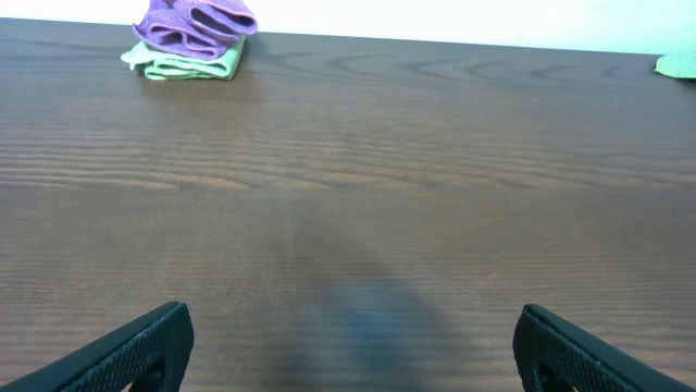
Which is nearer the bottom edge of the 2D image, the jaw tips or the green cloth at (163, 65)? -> the jaw tips
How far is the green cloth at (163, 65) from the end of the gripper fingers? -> 433 mm
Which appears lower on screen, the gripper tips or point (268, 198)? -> the gripper tips
